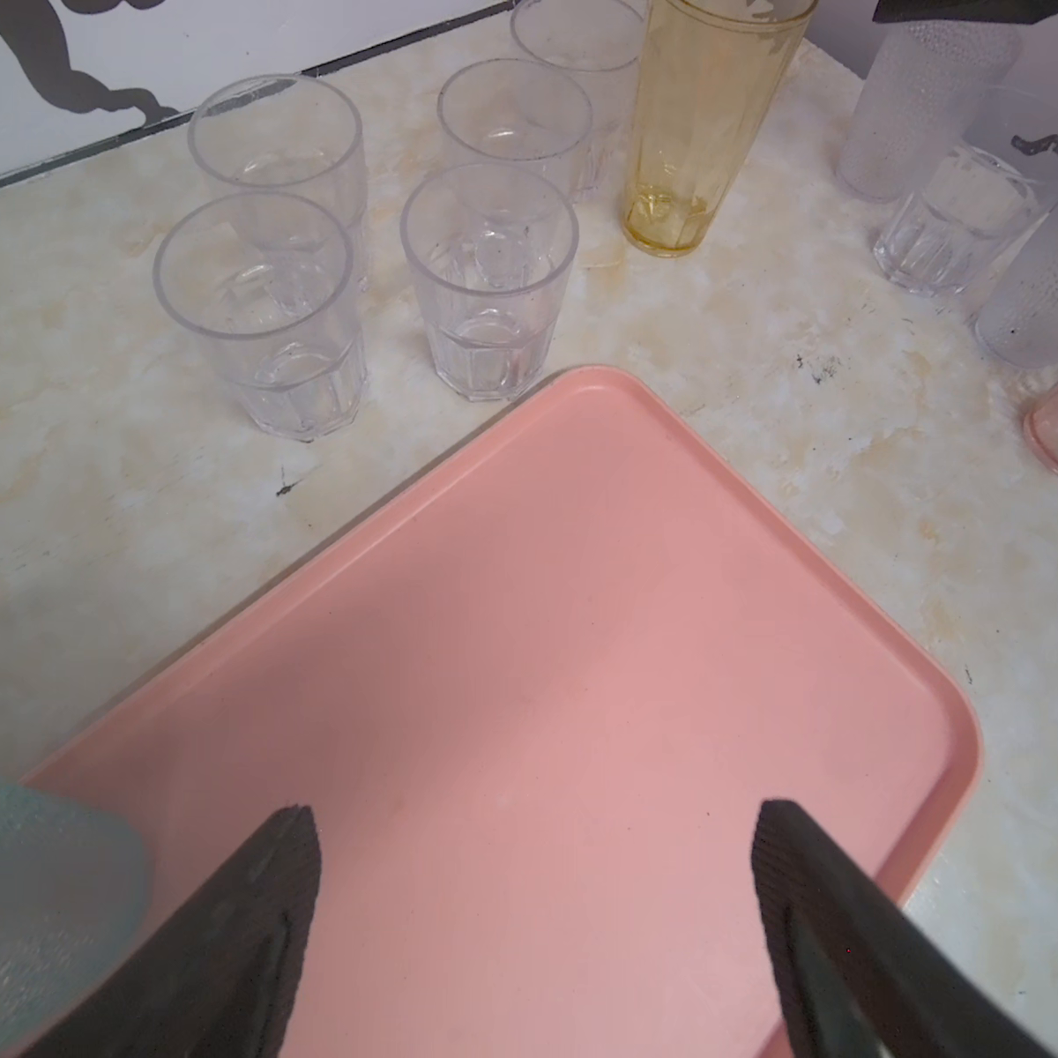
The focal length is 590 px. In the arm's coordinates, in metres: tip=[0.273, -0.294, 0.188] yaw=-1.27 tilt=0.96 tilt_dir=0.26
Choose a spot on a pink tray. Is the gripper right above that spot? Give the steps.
Pink tray: pixel (570, 659)
Going straight down, the gripper lands at: (502, 845)
Gap right in the picture: about 0.032 m
Gap up in the picture: about 0.073 m
Picture right, in the arm's axes = (cos(yaw), sin(yaw)) = (cos(-1.27), sin(-1.27)) = (0.296, -0.955)
Picture up, in the arm's axes = (-sin(yaw), cos(yaw)) = (0.955, 0.296)
Move = gap right * picture right + gap up * picture up = 0.032 * (0.296, -0.955) + 0.073 * (0.955, 0.296) = (0.079, -0.009) m
Target = tip + move = (0.273, -0.294) + (0.079, -0.009) = (0.352, -0.303) m
Distance to move = sqrt(0.079^2 + (-0.009)^2) = 0.080 m
Lined up (within 0.02 m)? 0.080 >= 0.02, so no
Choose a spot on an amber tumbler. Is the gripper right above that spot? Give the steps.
Amber tumbler: pixel (718, 46)
Going straight down, the gripper lands at: (502, 845)
Gap right in the picture: about 0.101 m
Gap up in the picture: about 0.326 m
Picture right, in the arm's axes = (cos(yaw), sin(yaw)) = (cos(-1.27), sin(-1.27)) = (0.296, -0.955)
Picture up, in the arm's axes = (-sin(yaw), cos(yaw)) = (0.955, 0.296)
Move = gap right * picture right + gap up * picture up = 0.101 * (0.296, -0.955) + 0.326 * (0.955, 0.296) = (0.341, 0.000) m
Target = tip + move = (0.273, -0.294) + (0.341, 0.000) = (0.614, -0.294) m
Distance to move = sqrt(0.341^2 + 0.000^2) = 0.341 m
Lined up (within 0.02 m)? 0.341 >= 0.02, so no
